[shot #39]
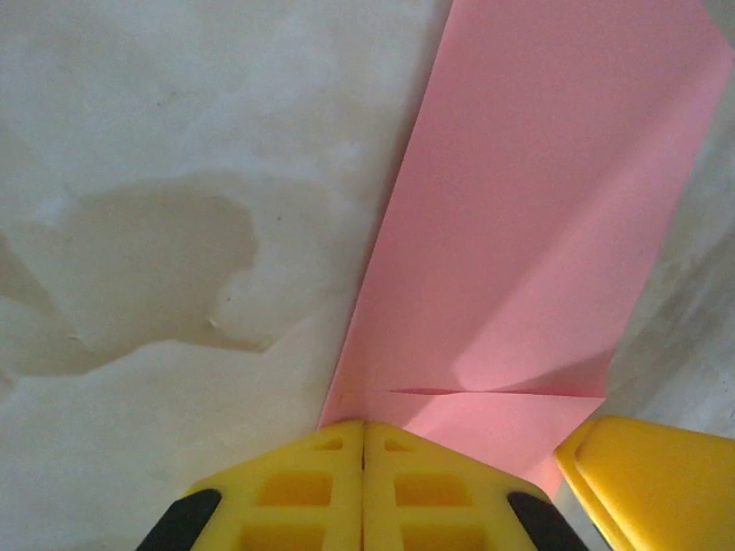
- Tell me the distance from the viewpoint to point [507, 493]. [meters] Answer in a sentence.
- It's about 0.063 metres away.
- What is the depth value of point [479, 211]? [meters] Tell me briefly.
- 0.091 metres.
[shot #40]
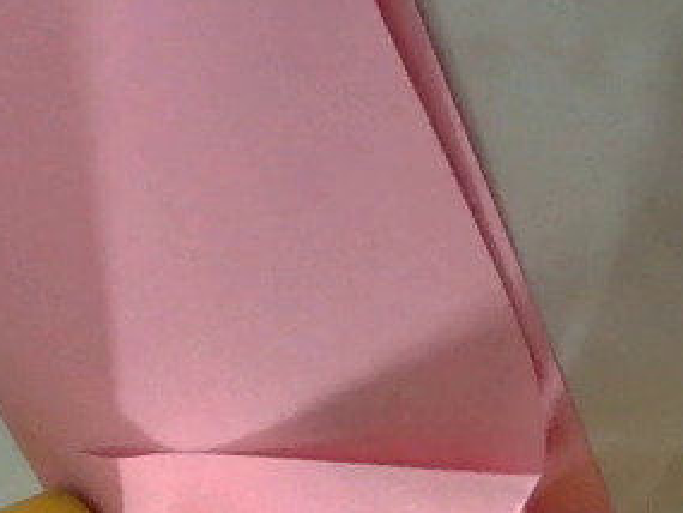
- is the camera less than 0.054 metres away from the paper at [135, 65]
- no
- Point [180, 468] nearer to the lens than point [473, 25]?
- no
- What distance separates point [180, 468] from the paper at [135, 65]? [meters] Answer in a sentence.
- I'd say 0.055 metres.
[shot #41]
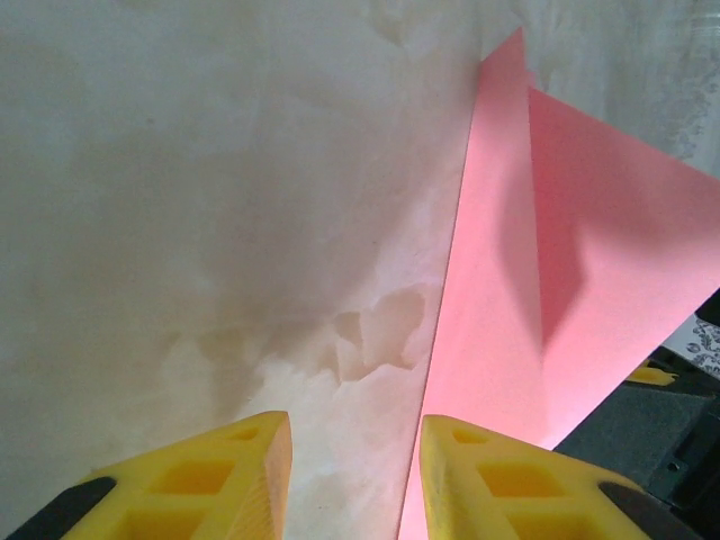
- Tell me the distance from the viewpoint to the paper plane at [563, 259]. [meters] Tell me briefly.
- About 0.118 metres.
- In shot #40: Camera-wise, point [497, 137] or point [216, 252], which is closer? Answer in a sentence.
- It's point [497, 137].
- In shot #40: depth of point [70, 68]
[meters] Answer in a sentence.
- I'd estimate 0.104 metres.
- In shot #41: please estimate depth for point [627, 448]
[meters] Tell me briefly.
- About 0.144 metres.
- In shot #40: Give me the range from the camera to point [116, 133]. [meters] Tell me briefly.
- Depth: 0.104 metres.
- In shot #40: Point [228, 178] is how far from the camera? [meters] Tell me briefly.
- Depth: 0.096 metres.
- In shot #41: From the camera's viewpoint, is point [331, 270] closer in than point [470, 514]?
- no
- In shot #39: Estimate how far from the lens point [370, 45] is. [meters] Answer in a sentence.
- It's 0.070 metres away.
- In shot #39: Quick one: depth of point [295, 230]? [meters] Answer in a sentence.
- I'd estimate 0.073 metres.
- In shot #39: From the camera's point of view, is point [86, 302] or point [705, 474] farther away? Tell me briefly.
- Looks like point [705, 474].
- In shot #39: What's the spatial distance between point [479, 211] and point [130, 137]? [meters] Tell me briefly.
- Best guess: 0.064 metres.
